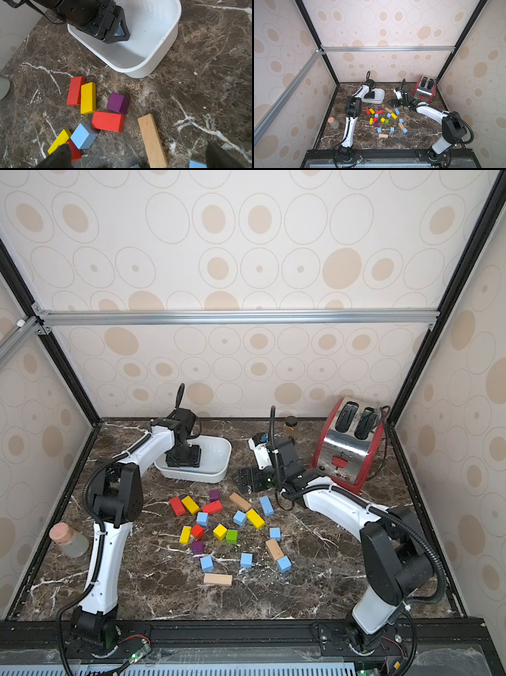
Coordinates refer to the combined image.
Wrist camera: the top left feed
Q1. What two moves in the plane at right angles to the fingers would put the TCP in line with the tub at (167, 39)? Use a full sentence.
A1. The planar move that aligns the end effector with the tub at (167, 39) is 0.049 metres to the right and 0.029 metres up.

Q2. Estimate how far from the lens the tub at (167, 39) is. Tell me briefly.
A2. The tub at (167, 39) sits 0.233 metres from the camera.

